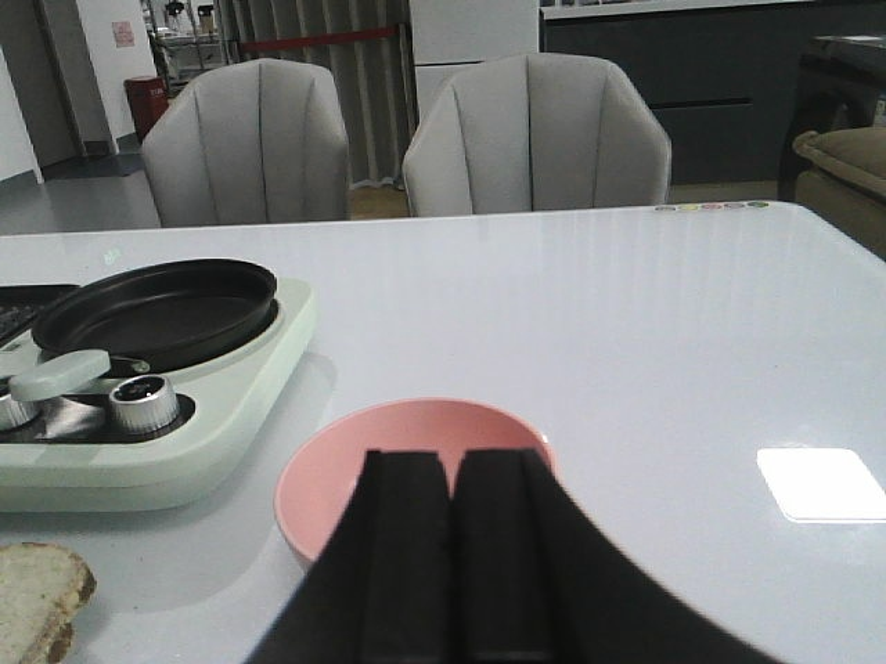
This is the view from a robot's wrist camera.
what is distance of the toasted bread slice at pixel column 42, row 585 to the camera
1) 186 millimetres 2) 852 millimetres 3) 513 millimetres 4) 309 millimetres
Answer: 4) 309 millimetres
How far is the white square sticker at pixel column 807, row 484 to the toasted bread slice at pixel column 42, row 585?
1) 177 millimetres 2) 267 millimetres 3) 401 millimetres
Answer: 3) 401 millimetres
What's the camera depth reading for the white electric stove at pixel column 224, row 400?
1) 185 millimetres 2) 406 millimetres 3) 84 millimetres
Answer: 2) 406 millimetres
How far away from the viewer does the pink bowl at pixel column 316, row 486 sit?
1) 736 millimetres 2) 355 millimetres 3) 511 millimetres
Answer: 2) 355 millimetres
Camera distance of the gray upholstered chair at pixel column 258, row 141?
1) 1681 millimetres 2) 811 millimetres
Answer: 1) 1681 millimetres
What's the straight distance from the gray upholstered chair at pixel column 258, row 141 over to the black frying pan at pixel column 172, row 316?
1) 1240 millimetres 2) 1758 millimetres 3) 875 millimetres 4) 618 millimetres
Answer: 1) 1240 millimetres
